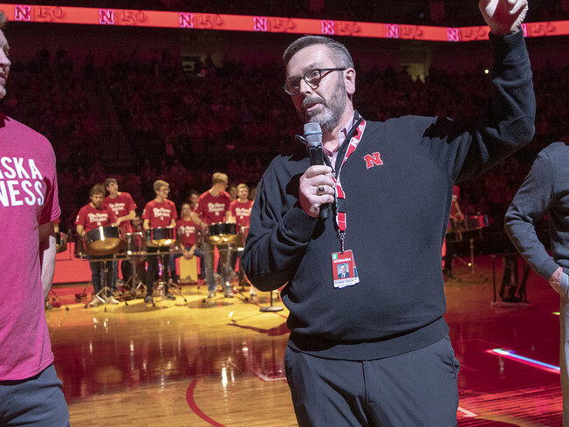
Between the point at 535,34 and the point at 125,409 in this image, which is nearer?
the point at 125,409

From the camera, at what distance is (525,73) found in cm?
166

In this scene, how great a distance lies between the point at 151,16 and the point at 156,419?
1721cm

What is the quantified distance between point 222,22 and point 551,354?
55.0 ft

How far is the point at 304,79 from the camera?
1.87m

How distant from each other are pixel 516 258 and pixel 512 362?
3330 mm

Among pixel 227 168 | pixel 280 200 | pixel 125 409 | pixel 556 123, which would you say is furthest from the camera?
pixel 556 123

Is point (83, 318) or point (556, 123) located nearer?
point (83, 318)

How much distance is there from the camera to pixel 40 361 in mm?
1802

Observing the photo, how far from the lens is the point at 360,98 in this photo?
2126cm

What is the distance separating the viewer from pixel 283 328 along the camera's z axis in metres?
7.18

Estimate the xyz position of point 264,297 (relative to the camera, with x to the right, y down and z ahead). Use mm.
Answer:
(-331, 1370, 9681)

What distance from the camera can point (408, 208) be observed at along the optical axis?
178cm

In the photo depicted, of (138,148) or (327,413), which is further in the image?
(138,148)

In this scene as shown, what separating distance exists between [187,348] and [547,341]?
12.2ft

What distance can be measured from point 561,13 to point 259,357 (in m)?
22.2

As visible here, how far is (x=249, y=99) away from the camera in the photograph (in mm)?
19301

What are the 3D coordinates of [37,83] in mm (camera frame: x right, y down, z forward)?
(-7206, -3799, 16782)

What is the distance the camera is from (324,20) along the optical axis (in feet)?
69.0

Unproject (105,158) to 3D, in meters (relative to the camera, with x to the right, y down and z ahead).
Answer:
(-4.93, -1.51, 15.92)

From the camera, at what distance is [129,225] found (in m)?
10.2

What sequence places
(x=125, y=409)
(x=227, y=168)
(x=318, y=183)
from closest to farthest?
(x=318, y=183)
(x=125, y=409)
(x=227, y=168)

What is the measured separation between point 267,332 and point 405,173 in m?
5.47
